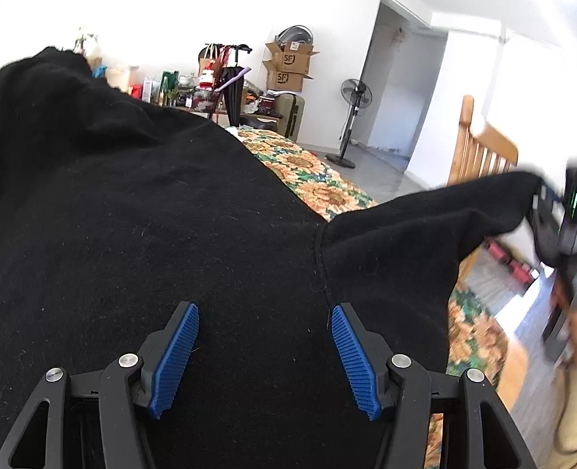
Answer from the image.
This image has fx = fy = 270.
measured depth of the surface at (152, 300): 4.5 inches
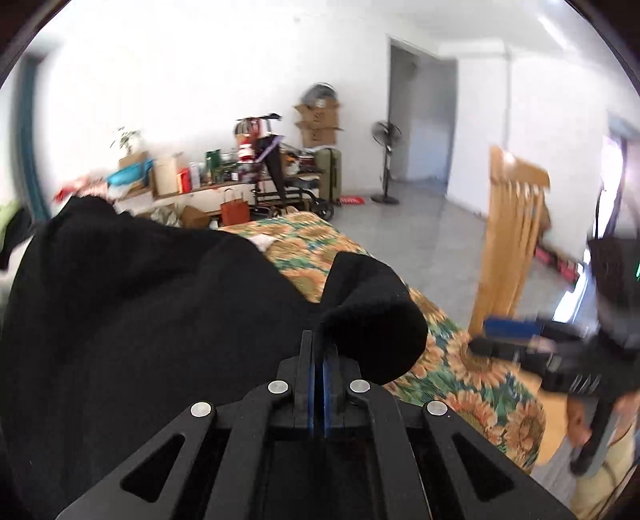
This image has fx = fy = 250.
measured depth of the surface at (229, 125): 79.3 inches
